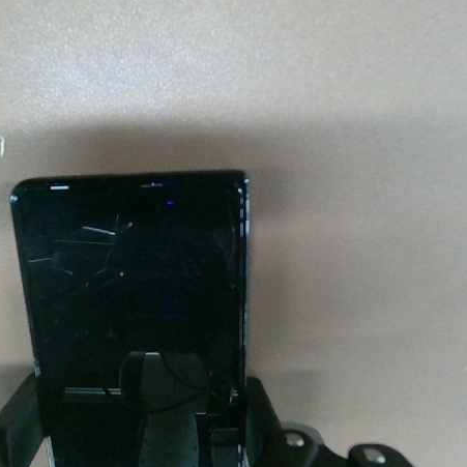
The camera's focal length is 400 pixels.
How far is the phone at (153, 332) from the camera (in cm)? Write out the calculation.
Actual size ≈ 6.7 cm
Edge pixels: (31, 334), (245, 331)
Apparent size = √((245 − 31)² + (334 − 331)²) = 214 px
Depth = focal length × actual size ÷ apparent size = 400 × 6.7 ÷ 214 = 12.5 cm
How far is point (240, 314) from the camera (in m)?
0.120
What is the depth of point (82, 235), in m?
0.116
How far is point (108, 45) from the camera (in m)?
0.112
